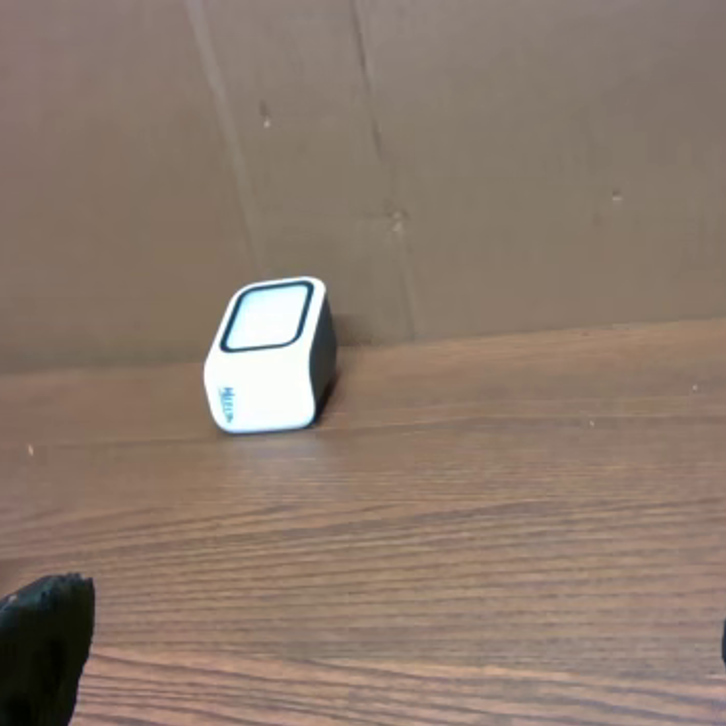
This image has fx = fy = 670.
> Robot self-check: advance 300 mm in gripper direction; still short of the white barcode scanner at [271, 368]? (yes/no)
Yes.
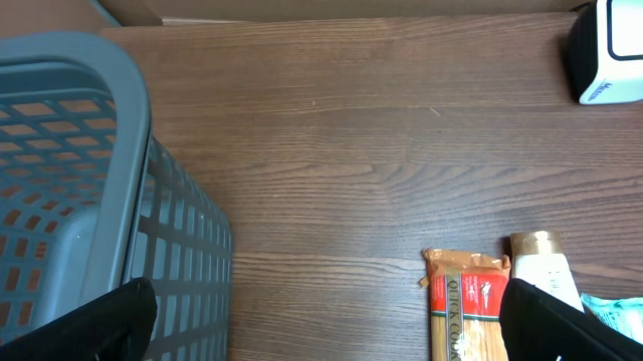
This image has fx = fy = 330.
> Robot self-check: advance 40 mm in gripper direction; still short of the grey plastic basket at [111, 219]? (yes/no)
Yes.
